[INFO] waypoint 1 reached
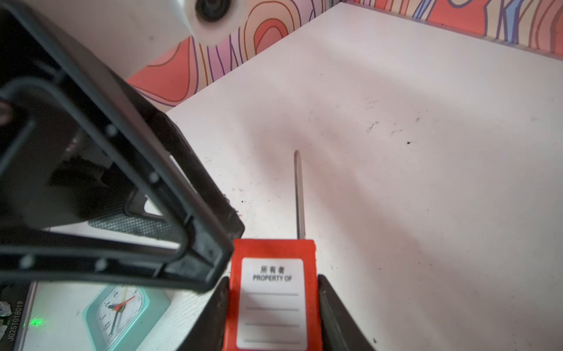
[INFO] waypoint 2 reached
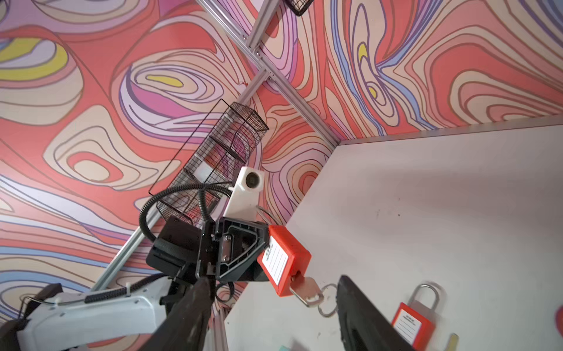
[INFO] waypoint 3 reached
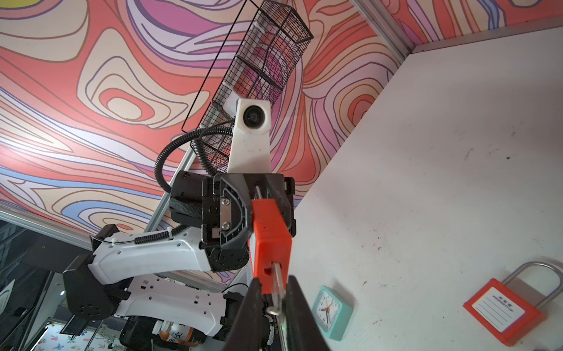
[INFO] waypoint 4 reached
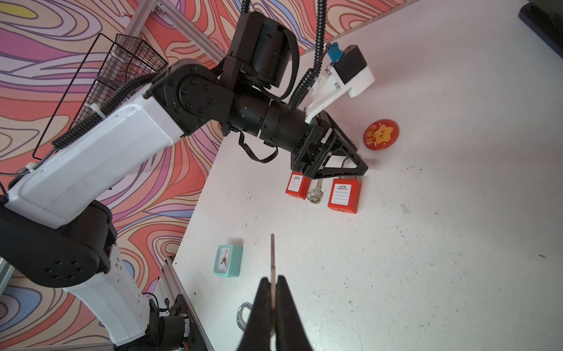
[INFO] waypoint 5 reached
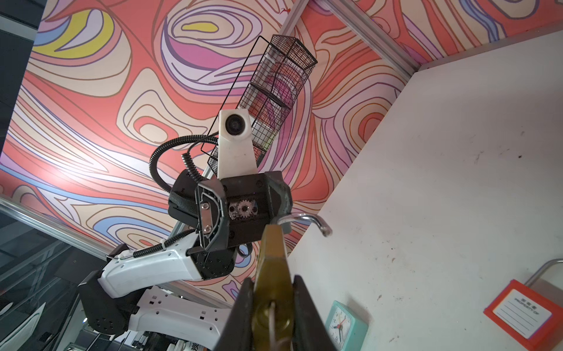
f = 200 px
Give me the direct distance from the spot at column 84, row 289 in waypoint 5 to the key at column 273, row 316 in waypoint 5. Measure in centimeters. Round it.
42
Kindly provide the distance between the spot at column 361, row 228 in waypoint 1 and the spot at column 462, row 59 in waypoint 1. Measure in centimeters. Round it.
27
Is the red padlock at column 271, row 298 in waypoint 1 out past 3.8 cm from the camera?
Yes.
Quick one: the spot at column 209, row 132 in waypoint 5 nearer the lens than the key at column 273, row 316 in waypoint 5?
No.
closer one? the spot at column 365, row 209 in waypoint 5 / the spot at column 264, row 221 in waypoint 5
spot at column 264, row 221 in waypoint 5
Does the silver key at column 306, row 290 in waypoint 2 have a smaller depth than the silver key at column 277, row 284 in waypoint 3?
No.
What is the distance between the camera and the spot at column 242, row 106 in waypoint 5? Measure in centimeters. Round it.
59
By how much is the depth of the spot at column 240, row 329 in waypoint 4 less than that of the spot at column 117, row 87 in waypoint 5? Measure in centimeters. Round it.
21
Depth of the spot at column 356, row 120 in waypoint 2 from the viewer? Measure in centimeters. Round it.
65
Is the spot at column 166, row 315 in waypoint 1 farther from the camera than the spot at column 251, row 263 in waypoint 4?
No.
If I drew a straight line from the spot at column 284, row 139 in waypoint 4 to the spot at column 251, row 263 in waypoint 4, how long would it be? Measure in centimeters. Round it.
27
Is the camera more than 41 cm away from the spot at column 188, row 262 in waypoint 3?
No.
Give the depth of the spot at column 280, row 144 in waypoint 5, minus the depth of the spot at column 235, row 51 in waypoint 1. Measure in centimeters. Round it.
19
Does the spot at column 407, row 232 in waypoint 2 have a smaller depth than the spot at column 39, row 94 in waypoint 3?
Yes.
